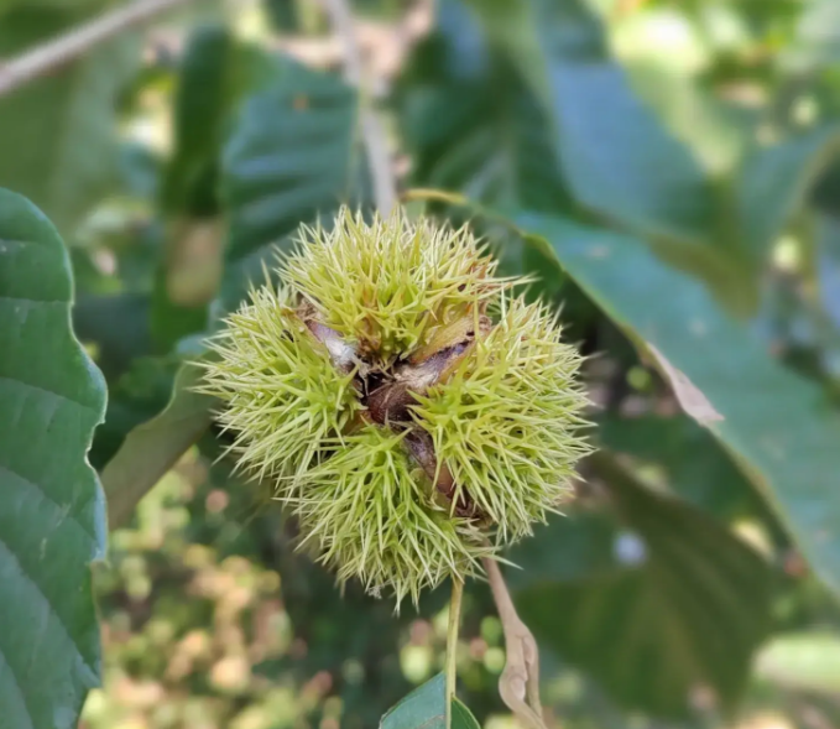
Operator: Is it the spot at (797, 467) or the green spiny husk that's farther from the camera? Answer in JSON.
Robot: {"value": "spot at (797, 467)"}
Operator: Is the spot at (801, 433) farther from the camera than the curled dry leaf @ (517, 656)? Answer in JSON.
Robot: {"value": true}
Operator: what is distance of the spot at (371, 319) to the camera
(Unit: centimetres) Answer in JSON.
Robot: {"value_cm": 15.3}
Operator: Quick check: how far is the curled dry leaf @ (517, 656) from the green spiny husk @ (398, 399), in centimetres? Answer in JSON.
Robot: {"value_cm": 4.3}
Operator: What's the length of the vector from the spot at (381, 284) to the spot at (797, 467), in centimetres? Answer in JSON.
Robot: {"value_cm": 11.3}
Operator: distance from camera to the spot at (381, 284), in centimetres? Answer in JSON.
Robot: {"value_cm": 15.4}
Operator: Can you estimate how far the spot at (371, 319) is from the spot at (801, 433), in centimetres? Answer in JSON.
Robot: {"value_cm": 12.0}
